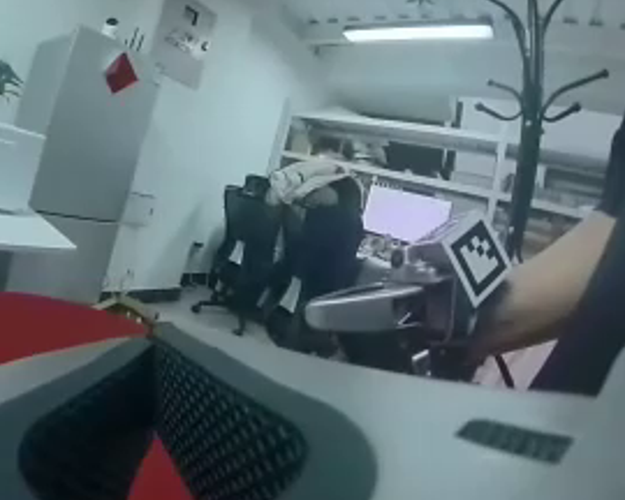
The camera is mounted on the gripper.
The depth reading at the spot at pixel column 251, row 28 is 8 ft.
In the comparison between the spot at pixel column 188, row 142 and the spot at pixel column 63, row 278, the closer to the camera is the spot at pixel column 63, row 278.
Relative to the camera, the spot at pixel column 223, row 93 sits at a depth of 8 ft.
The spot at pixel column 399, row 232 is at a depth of 9 ft.
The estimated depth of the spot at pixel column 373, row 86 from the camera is 12 ft.
